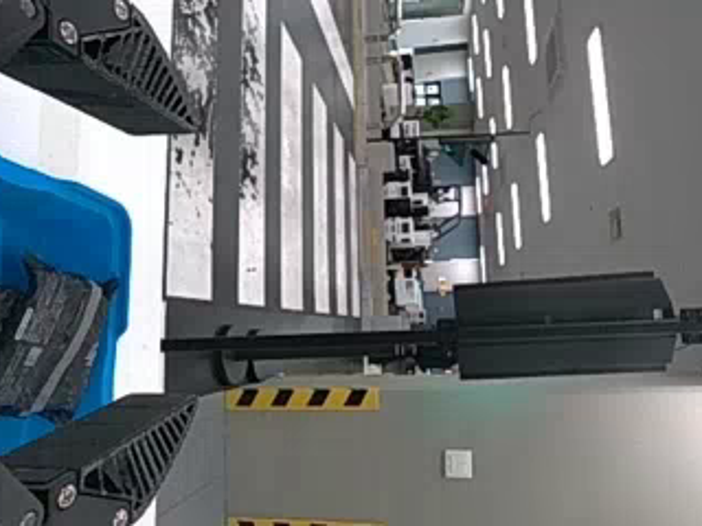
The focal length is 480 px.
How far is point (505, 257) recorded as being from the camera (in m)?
8.51

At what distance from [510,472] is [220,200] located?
195.5 centimetres

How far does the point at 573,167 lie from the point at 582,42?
1325 millimetres

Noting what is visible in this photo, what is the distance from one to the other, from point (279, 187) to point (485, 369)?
227.6 cm

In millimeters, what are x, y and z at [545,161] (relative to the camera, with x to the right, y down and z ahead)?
(2740, -1440, 6593)

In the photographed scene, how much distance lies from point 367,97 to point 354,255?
296.7cm

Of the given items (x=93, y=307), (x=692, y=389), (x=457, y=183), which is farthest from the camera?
(x=457, y=183)

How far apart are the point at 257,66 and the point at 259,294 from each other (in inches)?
58.59

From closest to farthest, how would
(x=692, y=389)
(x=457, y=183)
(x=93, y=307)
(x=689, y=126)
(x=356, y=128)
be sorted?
(x=93, y=307), (x=692, y=389), (x=689, y=126), (x=356, y=128), (x=457, y=183)

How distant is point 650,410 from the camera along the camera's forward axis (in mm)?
2104

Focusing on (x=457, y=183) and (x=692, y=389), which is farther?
(x=457, y=183)

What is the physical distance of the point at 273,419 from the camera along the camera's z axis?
239.8 centimetres

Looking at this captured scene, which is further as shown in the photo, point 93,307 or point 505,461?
point 505,461

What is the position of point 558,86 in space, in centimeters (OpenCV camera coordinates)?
(258.0, -219.8, 579.0)

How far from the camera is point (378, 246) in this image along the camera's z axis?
756.0cm

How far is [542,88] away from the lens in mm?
6465

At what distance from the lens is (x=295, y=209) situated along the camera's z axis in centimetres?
384.0

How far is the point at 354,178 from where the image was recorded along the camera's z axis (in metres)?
6.71

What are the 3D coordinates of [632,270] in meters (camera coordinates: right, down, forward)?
(2.330, 0.064, 3.828)

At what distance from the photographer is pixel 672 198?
3.14m

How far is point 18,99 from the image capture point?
43.4 cm

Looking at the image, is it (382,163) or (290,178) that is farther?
(382,163)

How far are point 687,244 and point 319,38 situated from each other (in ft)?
12.73
